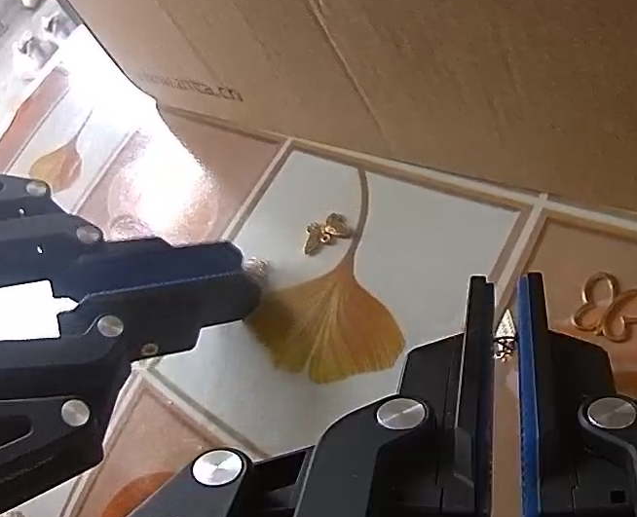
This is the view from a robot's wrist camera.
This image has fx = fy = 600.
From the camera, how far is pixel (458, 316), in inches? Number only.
5.8
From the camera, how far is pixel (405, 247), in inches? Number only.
6.5
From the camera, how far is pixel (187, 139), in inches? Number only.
9.5
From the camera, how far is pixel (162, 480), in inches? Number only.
6.6
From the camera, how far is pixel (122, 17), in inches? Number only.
7.8
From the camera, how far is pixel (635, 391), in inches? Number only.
4.6
